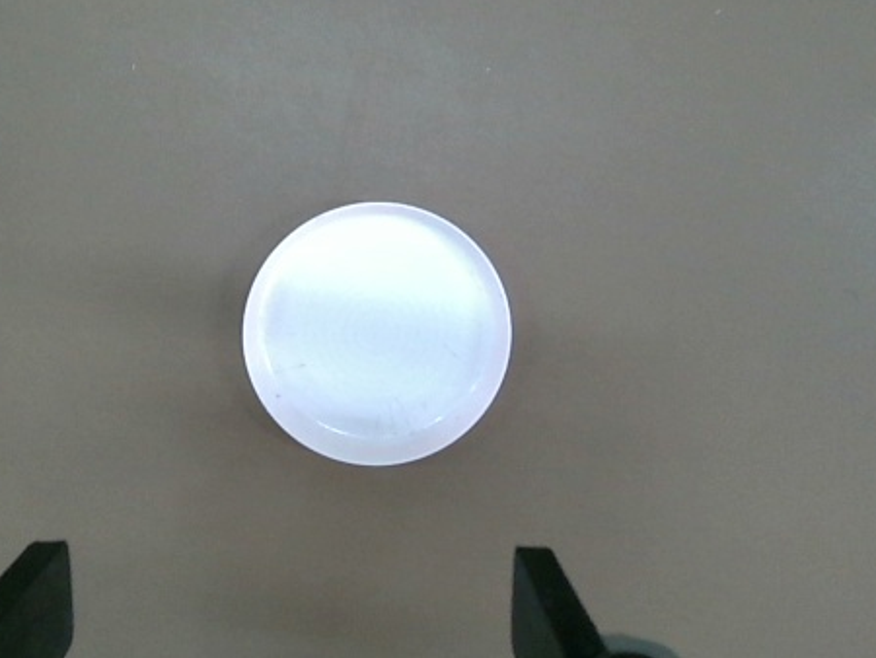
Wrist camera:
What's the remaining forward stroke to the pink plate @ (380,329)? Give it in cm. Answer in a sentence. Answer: The fingertips would draw even with the pink plate @ (380,329) after a forward move of 36.4 cm.
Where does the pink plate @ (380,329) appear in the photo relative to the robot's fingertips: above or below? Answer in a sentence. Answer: The pink plate @ (380,329) appears above the robot's fingertips in the photo.
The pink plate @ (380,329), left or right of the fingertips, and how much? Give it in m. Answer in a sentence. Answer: The left/right gap between the gripper fingers and the pink plate @ (380,329) measures 0.036 m right.
